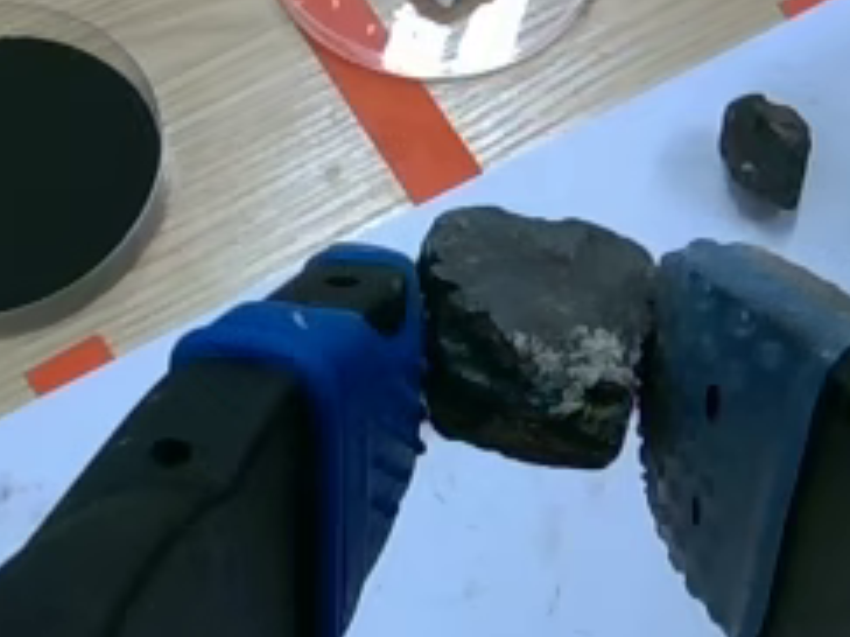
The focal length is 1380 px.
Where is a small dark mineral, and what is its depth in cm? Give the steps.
Location: (540, 302)
Edges: (509, 456), (545, 220)
Span in the image = √((545 - 509)² + (456 - 220)²) = 239 px
True span ≈ 2.5 cm
Depth = focal length · true span / span in the image = 1380 · 2.5 / 239 = 14.4 cm
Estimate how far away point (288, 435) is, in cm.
11.2
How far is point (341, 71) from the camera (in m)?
0.36
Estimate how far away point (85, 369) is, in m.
0.33
